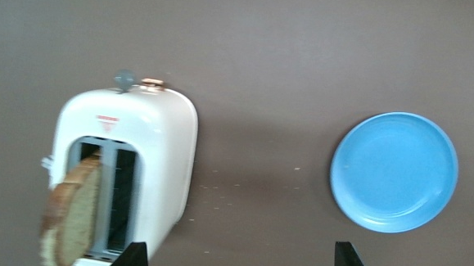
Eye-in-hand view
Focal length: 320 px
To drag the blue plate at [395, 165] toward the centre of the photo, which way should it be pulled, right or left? Left
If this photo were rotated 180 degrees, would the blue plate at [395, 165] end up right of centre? No
